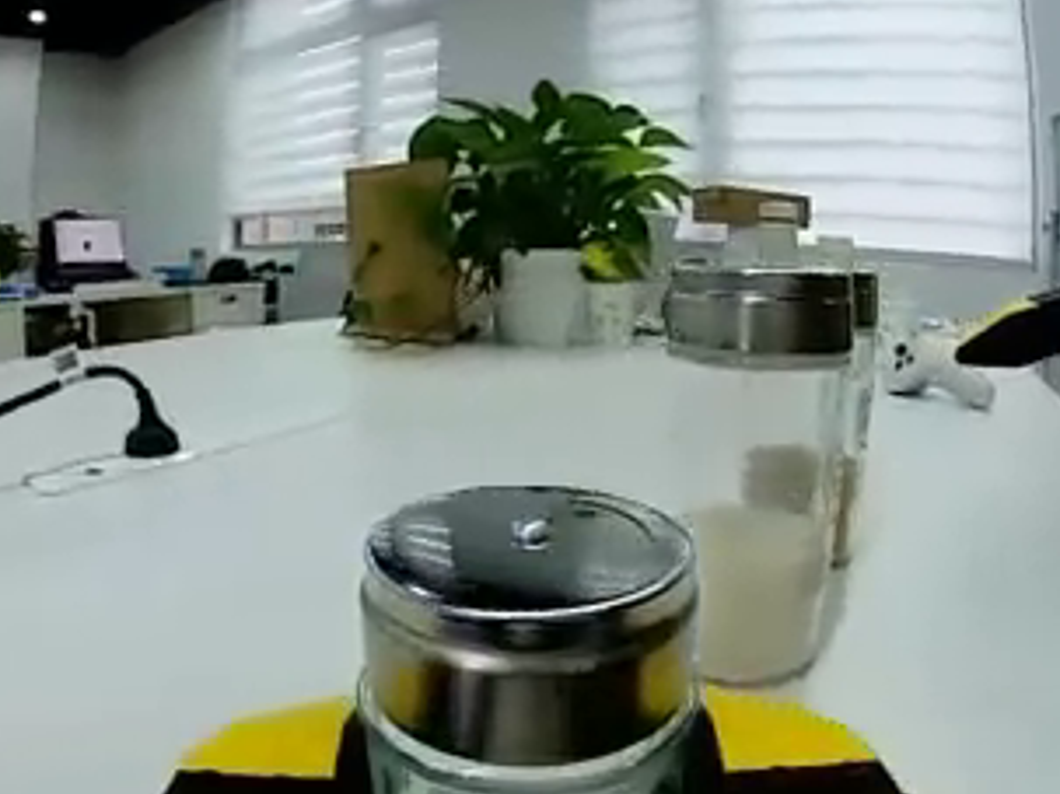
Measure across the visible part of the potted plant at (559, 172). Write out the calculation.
Real size ≈ 31.3 cm
Opposite edges: (463, 269), (626, 106)
Apparent size = √((626 - 463)² + (269 - 106)²) = 231 px
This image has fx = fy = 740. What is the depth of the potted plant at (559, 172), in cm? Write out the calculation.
Distance = focal length × real size / apparent size = 740 × 31.3 / 231 = 100.3 cm
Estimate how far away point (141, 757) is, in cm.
15.1
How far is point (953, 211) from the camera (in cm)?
205.8
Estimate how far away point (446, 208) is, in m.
0.929
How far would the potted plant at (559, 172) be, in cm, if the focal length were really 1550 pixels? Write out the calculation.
Distance = focal length × real size / apparent size = 1550 × 31.3 / 231 = 210.0 cm
